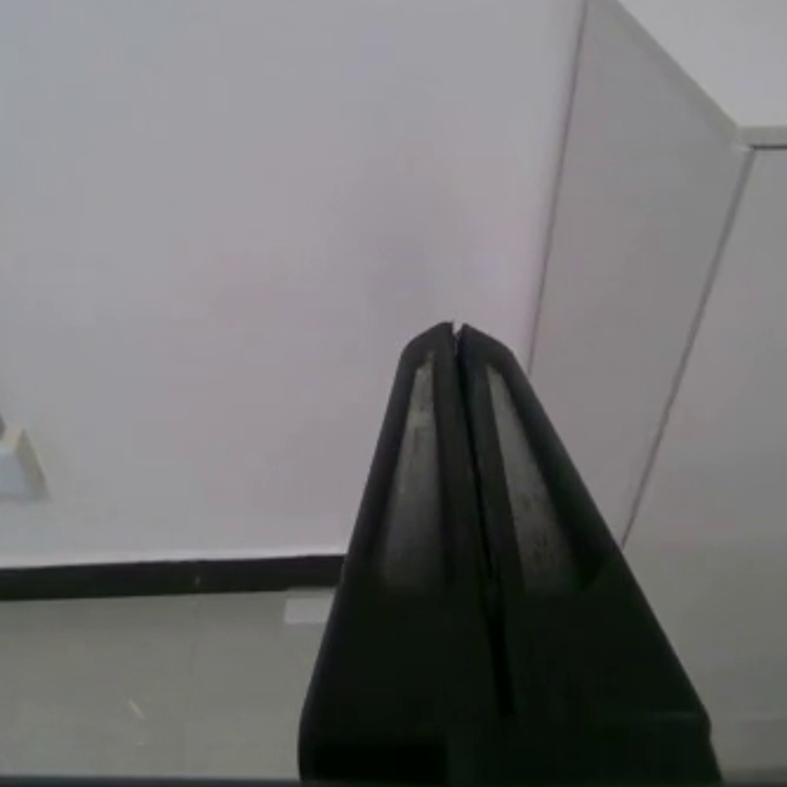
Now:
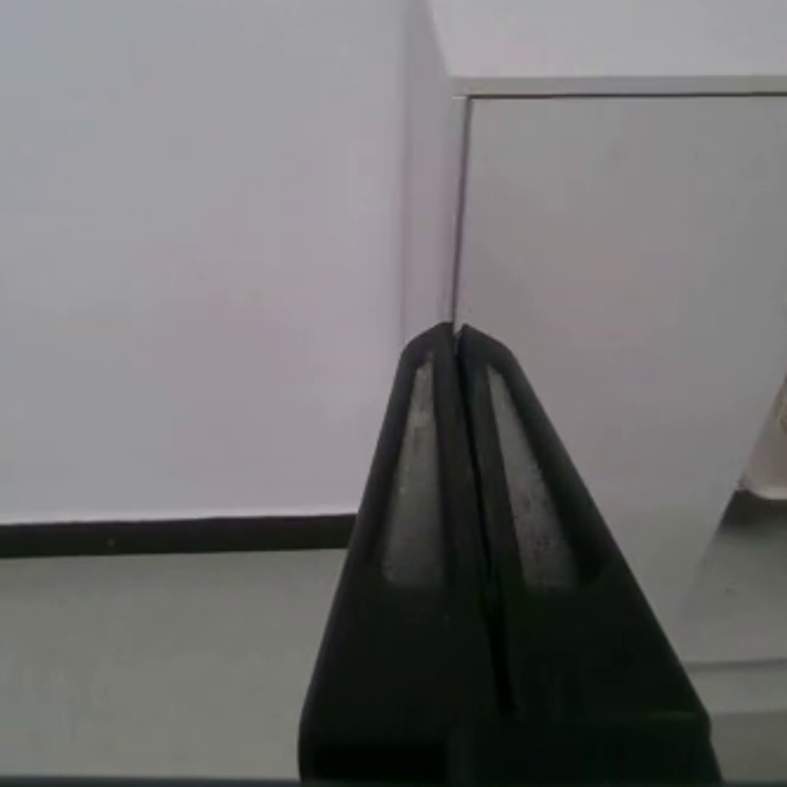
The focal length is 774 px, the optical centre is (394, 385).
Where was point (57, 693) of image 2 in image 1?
[153, 745]
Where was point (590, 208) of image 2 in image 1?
out of view
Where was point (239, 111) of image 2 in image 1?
[380, 141]
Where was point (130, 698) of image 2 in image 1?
[230, 750]
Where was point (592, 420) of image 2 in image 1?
out of view
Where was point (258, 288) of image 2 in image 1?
[379, 324]
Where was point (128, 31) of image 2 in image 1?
[271, 58]
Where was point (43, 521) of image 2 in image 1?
[130, 561]
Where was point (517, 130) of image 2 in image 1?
out of view
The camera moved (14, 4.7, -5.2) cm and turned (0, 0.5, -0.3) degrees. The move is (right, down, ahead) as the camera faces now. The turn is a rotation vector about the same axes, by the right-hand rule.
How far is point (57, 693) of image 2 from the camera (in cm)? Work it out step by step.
Same point in image 1: (153, 745)
Lens distortion: small
Without the rotation = (153, 745) rotated by (0, -0.5, 0.3) degrees = (144, 745)
Parallax in x = 144 - 57 = 87 px
Pixels from centre = 144 - 394 = -250 px
Depth = (focal length * move right - pixels from centre * move ahead) / parallax = (774 * 14 - (-250) * (-5.2)) / 87 = (10836 - 1300) / 87 = 9536 / 87 = 109.6 cm
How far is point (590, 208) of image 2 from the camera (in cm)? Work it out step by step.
Same point in image 1: out of view, so can't triangulate
Depth by eye: about 51.1 cm
